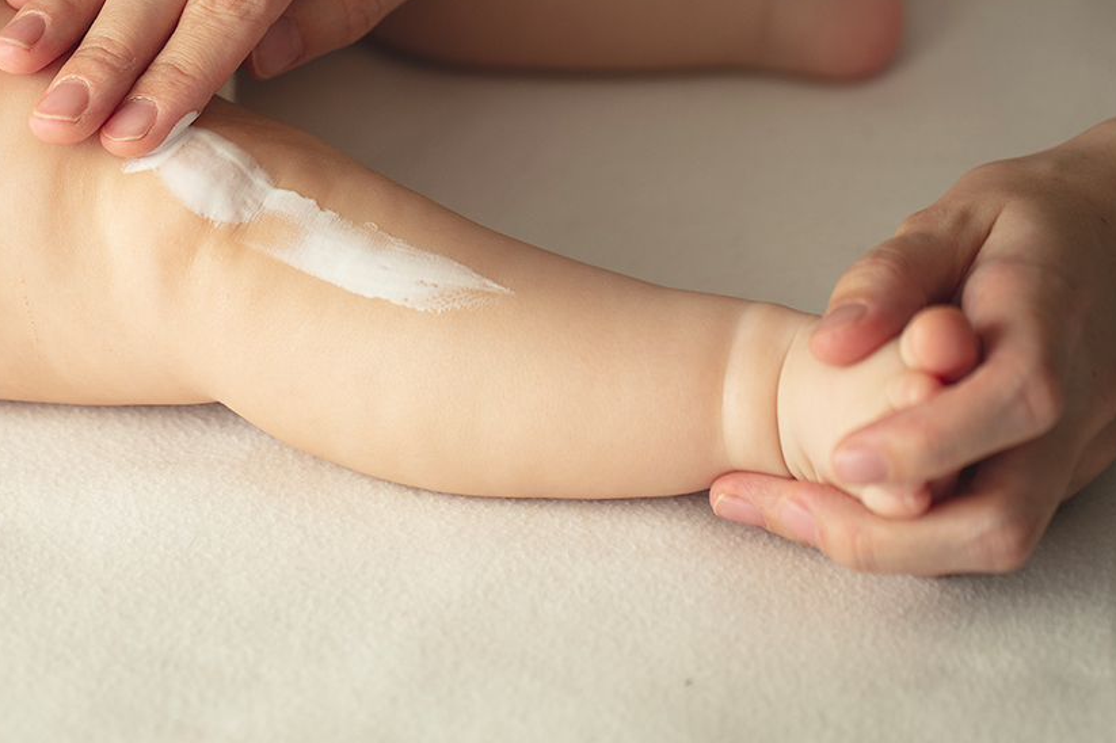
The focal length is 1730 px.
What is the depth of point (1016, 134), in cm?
53.5
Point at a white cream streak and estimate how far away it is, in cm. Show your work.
Pixel: (307, 228)
Endpoints: (128, 160), (506, 293)
Apparent span = sqrt((506 - 128)^2 + (293 - 160)^2) = 401 px
True span ≈ 9.5 cm
Depth = focal length * true span / apparent span = 1730 * 9.5 / 401 = 41.0 cm
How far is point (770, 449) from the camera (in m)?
0.389
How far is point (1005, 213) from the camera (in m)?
0.399
